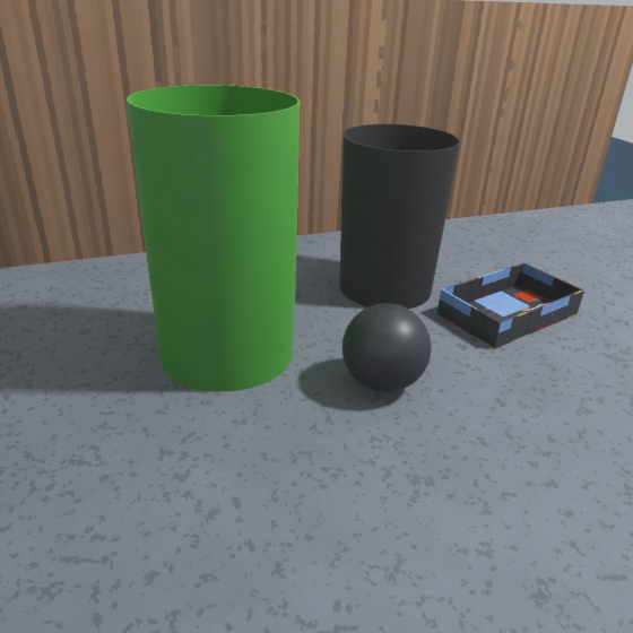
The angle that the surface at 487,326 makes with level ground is 90 deg.
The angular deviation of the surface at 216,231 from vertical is 0 deg.
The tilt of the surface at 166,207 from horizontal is 90 deg.
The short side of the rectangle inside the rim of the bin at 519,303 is 68 millimeters.
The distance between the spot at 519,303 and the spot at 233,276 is 316 millimeters.
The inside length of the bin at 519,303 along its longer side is 116 millimeters.
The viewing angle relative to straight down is 60 deg.
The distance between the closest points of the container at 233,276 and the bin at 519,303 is 149 millimeters.
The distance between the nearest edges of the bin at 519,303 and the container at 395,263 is 20 millimeters.
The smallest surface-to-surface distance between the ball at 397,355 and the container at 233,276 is 43 millimeters.
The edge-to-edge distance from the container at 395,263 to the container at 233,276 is 84 millimeters.
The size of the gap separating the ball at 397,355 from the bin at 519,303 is 82 millimeters.
